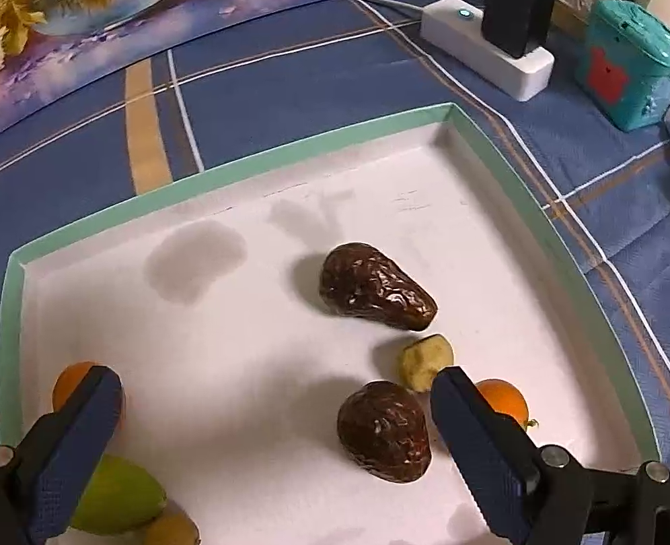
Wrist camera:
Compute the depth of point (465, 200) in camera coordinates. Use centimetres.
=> 23.0 centimetres
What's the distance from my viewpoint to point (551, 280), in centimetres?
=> 19.5 centimetres
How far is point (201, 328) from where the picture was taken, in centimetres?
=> 19.9 centimetres
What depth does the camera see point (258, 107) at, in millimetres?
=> 273 millimetres
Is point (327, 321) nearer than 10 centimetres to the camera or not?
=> No
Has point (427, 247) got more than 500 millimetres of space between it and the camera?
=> No
